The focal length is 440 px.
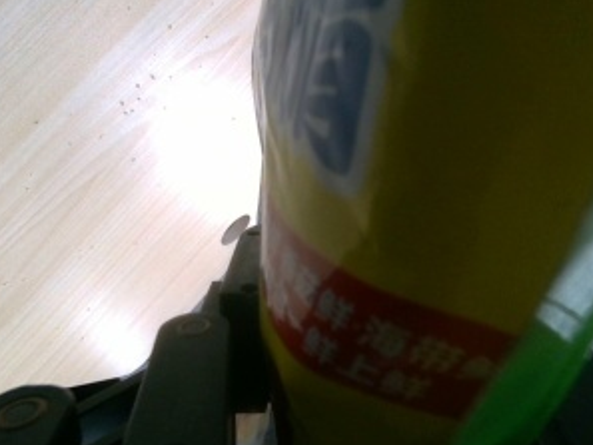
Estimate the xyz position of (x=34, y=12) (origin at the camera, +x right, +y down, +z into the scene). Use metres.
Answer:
(-0.121, -0.097, 0.202)

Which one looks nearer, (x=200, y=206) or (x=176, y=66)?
(x=176, y=66)

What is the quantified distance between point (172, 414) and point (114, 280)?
43.7 centimetres

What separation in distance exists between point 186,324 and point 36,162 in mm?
241

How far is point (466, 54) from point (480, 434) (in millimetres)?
50

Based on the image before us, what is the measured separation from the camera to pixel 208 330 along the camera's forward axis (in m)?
0.077

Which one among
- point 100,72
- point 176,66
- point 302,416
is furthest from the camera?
point 176,66

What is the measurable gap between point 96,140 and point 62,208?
61mm

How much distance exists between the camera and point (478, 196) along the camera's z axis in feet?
0.166

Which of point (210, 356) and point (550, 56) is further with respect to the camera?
point (210, 356)

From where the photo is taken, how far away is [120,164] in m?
0.328

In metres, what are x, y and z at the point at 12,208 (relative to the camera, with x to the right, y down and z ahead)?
(-0.181, -0.009, 0.278)

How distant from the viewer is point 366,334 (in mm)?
59

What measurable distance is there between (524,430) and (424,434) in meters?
0.014

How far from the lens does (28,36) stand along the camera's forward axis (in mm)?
208

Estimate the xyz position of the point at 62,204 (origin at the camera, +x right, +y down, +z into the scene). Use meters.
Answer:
(-0.167, -0.013, 0.312)

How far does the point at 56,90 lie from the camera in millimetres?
241

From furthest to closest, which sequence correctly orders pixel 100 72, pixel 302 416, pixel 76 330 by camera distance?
pixel 76 330, pixel 100 72, pixel 302 416

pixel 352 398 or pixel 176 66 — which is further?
pixel 176 66

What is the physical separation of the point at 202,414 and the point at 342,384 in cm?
2.0

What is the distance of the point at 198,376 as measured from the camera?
2.61 inches

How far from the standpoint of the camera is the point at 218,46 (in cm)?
31.4

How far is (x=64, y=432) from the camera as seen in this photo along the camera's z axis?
60 millimetres
